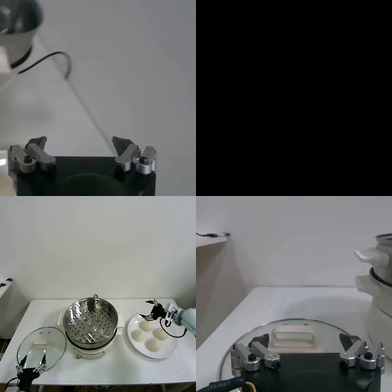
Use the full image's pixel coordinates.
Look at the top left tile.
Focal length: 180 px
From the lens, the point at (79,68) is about 0.604 meters away.
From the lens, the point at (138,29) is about 0.450 meters away.
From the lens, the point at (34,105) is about 0.439 meters away.
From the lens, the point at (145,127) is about 0.468 meters away.
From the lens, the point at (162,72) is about 0.423 meters away.
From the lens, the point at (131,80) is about 0.474 meters away.
